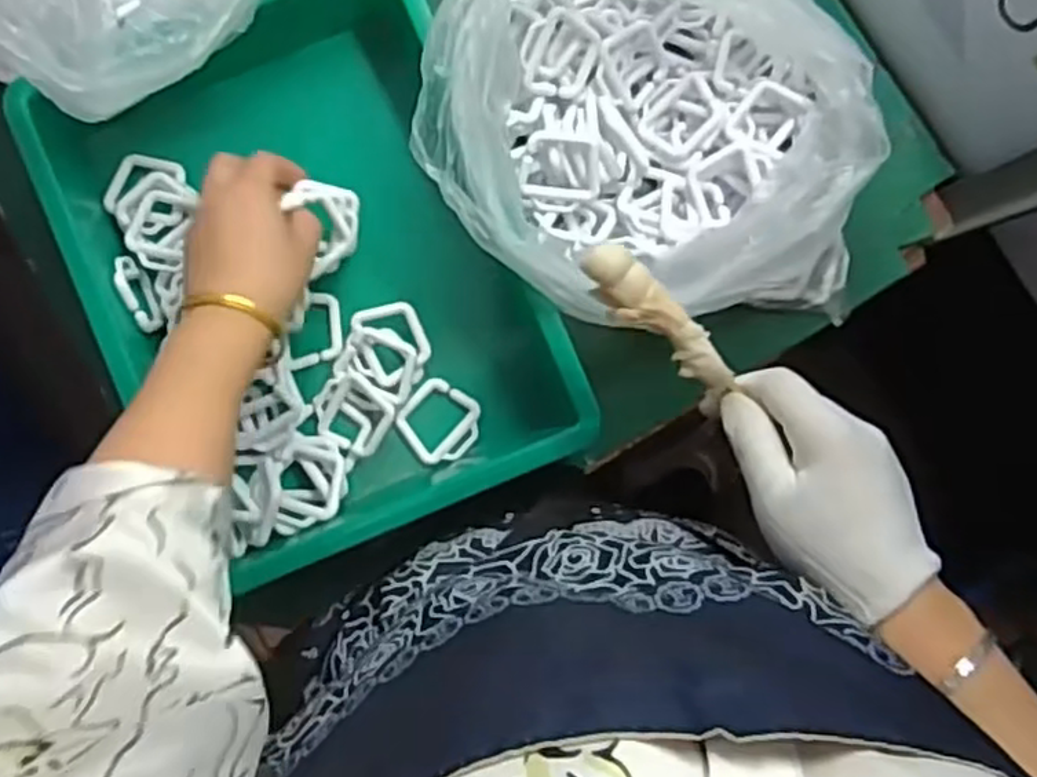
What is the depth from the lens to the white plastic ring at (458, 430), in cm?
60.4
